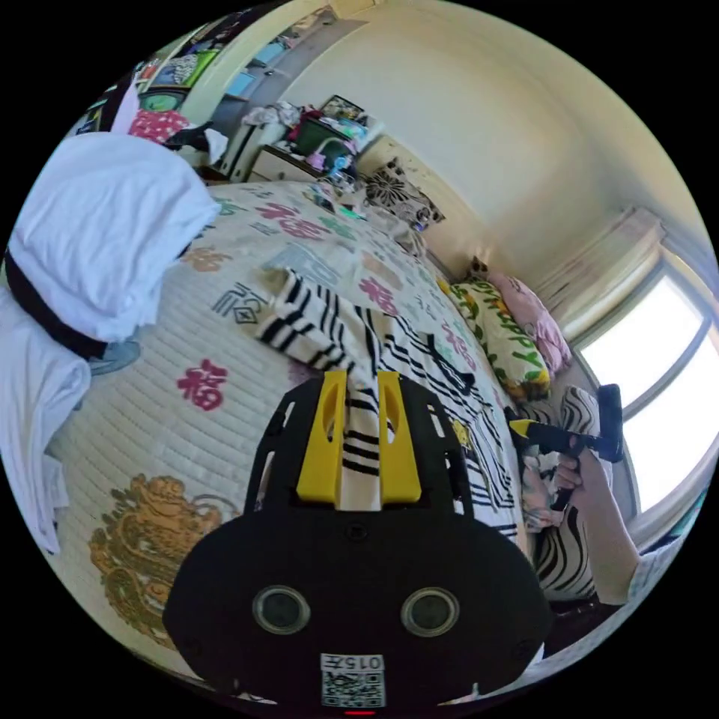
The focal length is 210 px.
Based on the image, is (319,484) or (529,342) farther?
(529,342)

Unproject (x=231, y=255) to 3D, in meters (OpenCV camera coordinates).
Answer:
(-0.234, -0.198, 0.296)

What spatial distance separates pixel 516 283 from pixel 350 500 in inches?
78.41

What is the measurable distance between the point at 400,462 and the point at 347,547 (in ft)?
0.118

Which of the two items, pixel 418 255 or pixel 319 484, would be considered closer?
pixel 319 484

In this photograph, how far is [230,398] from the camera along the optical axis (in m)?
0.194

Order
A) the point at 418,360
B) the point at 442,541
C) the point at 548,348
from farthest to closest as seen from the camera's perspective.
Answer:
the point at 548,348 > the point at 418,360 > the point at 442,541

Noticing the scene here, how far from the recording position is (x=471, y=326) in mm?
1265

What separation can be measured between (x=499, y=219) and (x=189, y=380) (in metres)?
2.718

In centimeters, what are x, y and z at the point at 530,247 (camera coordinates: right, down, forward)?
(198.5, -142.0, 178.0)

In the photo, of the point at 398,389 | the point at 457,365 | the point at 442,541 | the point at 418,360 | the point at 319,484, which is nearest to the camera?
the point at 442,541

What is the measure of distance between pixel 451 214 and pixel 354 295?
1.996 metres

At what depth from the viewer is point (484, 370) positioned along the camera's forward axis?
92.9cm

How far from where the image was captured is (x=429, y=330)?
0.668 m

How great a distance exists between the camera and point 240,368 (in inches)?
8.49

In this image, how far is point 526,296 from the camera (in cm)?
131.7

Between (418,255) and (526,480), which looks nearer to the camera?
(526,480)

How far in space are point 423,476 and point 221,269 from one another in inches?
14.64

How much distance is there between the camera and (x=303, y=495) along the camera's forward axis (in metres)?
0.060

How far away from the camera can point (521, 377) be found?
1.005 meters

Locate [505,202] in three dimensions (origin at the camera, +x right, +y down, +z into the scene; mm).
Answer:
(1507, -1743, 1500)

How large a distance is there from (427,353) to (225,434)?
0.494m

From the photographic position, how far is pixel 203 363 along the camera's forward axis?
189 millimetres
